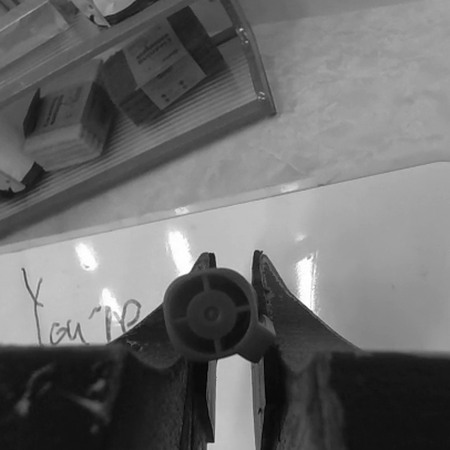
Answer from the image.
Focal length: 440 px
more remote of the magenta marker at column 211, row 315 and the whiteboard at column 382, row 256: The whiteboard
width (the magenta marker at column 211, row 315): 17 mm
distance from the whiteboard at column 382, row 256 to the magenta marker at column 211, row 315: 141 mm
